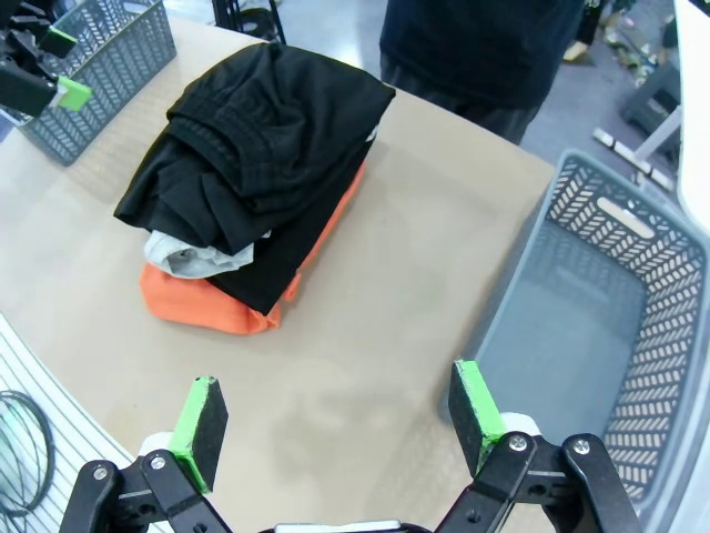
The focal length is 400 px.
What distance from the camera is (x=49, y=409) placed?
38.6 cm

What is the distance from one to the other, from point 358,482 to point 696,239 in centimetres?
46.1

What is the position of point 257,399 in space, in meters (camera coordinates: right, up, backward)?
(-0.101, -0.127, -0.402)

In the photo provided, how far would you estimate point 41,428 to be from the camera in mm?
371

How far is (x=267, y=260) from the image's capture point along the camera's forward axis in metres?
0.362

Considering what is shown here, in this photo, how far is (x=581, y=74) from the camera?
1822 mm

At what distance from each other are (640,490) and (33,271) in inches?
30.40

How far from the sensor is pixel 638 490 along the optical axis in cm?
27.0

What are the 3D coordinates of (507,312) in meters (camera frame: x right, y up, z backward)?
(0.173, -0.039, -0.432)

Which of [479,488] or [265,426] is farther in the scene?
[265,426]

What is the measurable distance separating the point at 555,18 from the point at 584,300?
0.411m

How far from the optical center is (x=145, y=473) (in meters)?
0.083

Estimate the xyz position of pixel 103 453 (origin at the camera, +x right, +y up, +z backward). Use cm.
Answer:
(-29.0, -20.4, -37.3)

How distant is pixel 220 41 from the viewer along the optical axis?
59.0 centimetres

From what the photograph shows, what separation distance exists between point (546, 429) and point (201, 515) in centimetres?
41.6

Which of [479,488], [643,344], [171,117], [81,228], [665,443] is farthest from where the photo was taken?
[81,228]

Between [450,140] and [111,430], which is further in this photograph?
[450,140]

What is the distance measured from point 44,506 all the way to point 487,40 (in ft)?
2.973

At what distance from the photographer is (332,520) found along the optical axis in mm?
362

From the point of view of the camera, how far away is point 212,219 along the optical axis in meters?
0.316

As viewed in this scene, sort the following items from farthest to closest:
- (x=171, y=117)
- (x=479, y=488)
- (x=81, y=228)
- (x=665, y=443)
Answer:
(x=81, y=228), (x=171, y=117), (x=665, y=443), (x=479, y=488)

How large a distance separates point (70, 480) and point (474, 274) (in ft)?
1.808

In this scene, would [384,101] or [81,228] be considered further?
[81,228]
